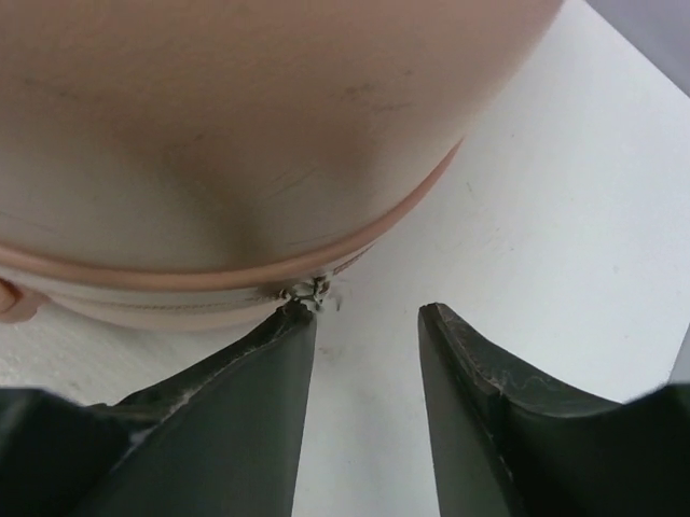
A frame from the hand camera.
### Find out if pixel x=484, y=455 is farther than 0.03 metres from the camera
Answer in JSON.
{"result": true}

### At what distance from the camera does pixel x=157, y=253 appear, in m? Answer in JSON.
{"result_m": 0.086}

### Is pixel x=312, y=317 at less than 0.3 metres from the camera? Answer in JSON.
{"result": true}

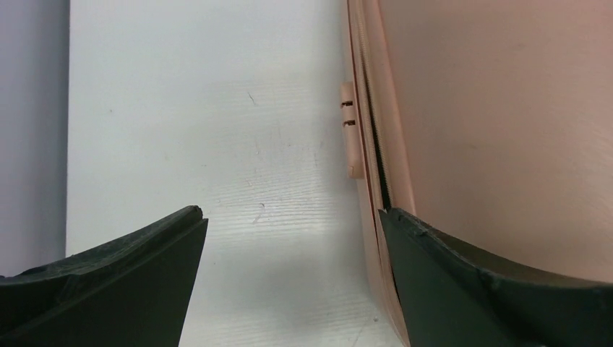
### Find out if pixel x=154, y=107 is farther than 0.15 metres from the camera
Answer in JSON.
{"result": true}

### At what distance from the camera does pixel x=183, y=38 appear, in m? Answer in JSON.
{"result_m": 0.343}

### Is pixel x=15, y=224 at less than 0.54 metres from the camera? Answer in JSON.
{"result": true}

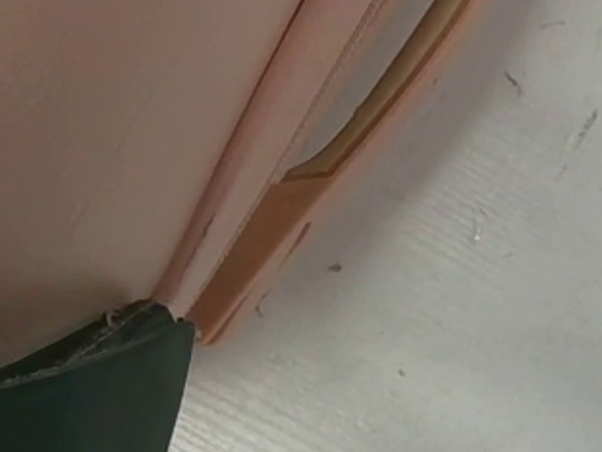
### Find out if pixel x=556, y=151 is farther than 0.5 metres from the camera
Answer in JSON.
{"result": false}

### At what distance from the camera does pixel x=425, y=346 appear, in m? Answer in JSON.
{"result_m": 0.284}

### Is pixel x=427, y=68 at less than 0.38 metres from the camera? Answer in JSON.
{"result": true}

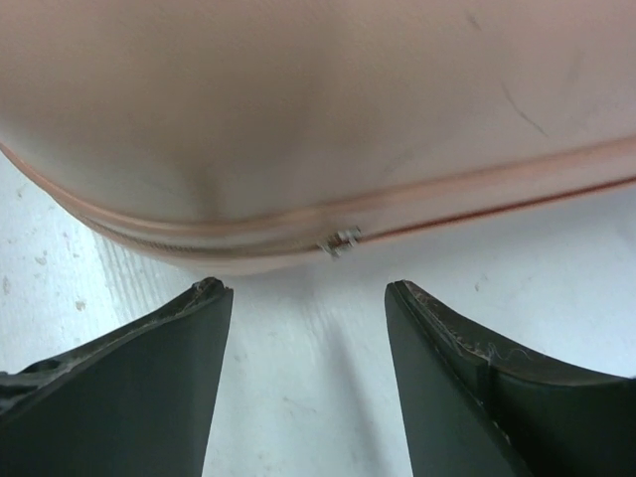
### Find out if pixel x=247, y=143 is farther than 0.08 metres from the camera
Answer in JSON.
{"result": true}

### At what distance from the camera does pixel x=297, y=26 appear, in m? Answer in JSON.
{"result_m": 0.082}

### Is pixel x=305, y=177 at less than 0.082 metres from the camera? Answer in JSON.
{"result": false}

